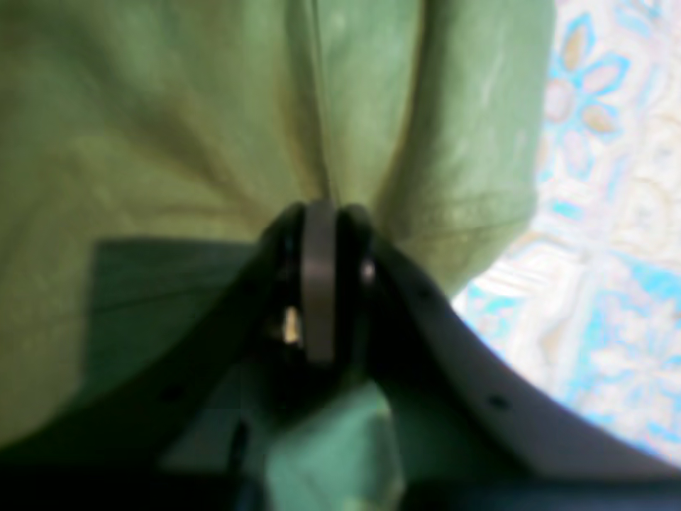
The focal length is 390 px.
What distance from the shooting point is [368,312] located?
0.315ft

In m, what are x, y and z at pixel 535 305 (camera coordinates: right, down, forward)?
(0.074, 0.019, 0.148)

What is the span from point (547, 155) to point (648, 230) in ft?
0.203

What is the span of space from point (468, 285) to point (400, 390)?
0.223ft

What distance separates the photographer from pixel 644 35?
0.517ft

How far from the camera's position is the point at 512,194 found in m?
0.142

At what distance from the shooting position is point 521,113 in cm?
14.1

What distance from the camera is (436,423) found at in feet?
0.214

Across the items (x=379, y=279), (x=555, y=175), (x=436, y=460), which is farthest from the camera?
(x=555, y=175)

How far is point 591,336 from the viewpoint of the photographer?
0.159 metres

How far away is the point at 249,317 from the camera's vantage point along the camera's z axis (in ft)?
0.243

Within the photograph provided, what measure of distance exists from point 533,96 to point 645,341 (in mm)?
115

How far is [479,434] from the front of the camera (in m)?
0.053

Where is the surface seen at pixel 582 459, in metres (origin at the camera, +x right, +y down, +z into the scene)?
(0.030, 0.025, 0.048)

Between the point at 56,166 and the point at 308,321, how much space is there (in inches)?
3.51

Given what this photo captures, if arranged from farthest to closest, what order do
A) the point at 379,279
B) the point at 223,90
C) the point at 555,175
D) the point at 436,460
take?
1. the point at 555,175
2. the point at 223,90
3. the point at 379,279
4. the point at 436,460

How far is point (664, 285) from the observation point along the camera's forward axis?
0.171 m

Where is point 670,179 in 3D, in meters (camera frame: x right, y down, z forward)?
(0.140, -0.033, 0.168)

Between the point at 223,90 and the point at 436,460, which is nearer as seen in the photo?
the point at 436,460

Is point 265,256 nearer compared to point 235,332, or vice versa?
point 235,332

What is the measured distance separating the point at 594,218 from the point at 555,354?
5.5cm

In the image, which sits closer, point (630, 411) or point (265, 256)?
point (265, 256)

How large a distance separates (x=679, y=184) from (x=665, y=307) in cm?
5.3
